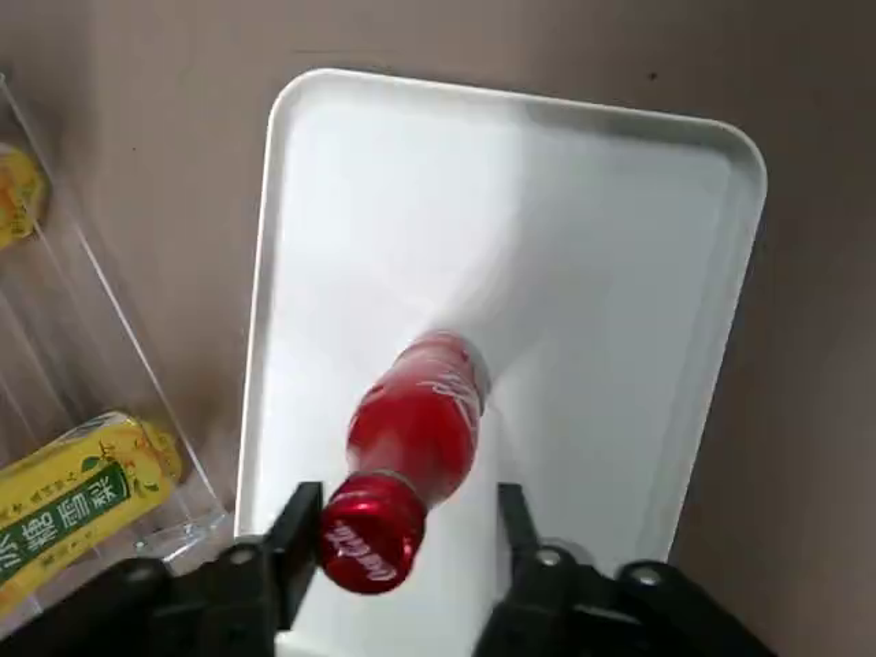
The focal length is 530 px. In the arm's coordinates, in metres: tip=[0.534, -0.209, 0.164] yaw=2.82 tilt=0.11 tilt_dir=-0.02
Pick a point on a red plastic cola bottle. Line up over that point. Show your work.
Red plastic cola bottle: at (412, 441)
Spot straight below the gripper: (412, 508)
Gap right in the image ≈ -0.004 m
Gap up in the image ≈ 0.011 m
Image right, in the arm's axes = (cos(yaw), sin(yaw)) = (cos(2.82), sin(2.82)) = (-0.949, 0.316)
Image up, in the arm's axes = (-sin(yaw), cos(yaw)) = (-0.316, -0.949)
Move = gap right × image right + gap up × image up = -0.004 × (-0.949, 0.316) + 0.011 × (-0.316, -0.949) = (0.000, -0.012) m
New position = tip + move = (0.534, -0.209) + (0.000, -0.012) = (0.534, -0.221) m
Distance to move = √(0.000² + (-0.012)²) = 0.012 m
Lined up before the move (within 0.02 m)? 0.012 < 0.02, so yes
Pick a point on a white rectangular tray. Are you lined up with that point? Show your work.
White rectangular tray: at (576, 236)
Spot straight below the gripper: (412, 508)
Gap right in the image ≈ 0.066 m
Gap up in the image ≈ 0.082 m
Image right, in the arm's axes = (cos(yaw), sin(yaw)) = (cos(2.82), sin(2.82)) = (-0.949, 0.316)
Image up, in the arm's axes = (-sin(yaw), cos(yaw)) = (-0.316, -0.949)
Move = gap right × image right + gap up × image up = 0.066 × (-0.949, 0.316) + 0.082 × (-0.316, -0.949) = (-0.089, -0.057) m
New position = tip + move = (0.534, -0.209) + (-0.089, -0.057) = (0.445, -0.266) m
Distance to move = √((-0.089)² + (-0.057)²) = 0.106 m
Lined up (within 0.02 m)? 0.106 ≥ 0.02, so no
